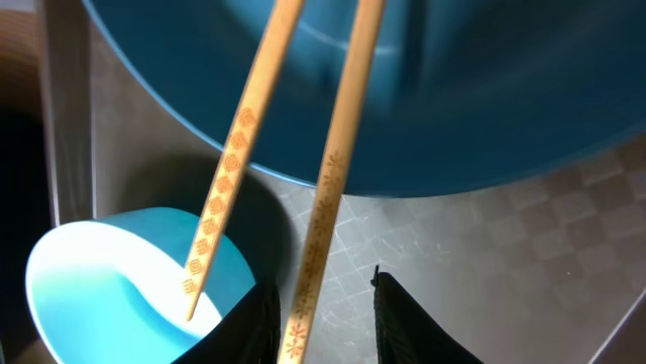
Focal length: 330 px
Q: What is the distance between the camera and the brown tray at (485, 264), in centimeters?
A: 14.3 centimeters.
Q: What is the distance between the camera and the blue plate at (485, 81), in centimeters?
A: 11.4 centimeters.
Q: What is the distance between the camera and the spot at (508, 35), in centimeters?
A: 11.1 centimeters.
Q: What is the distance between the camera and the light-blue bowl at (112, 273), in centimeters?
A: 19.8 centimeters.
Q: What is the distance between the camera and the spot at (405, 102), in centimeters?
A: 12.6 centimeters.
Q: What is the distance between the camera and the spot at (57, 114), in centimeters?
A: 17.3 centimeters.
